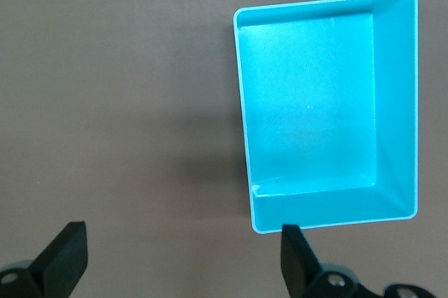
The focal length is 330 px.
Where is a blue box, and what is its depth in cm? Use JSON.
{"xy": [395, 102], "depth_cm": 49.3}
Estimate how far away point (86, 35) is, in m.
0.534
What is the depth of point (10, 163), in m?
0.571
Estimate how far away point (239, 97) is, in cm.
54.9
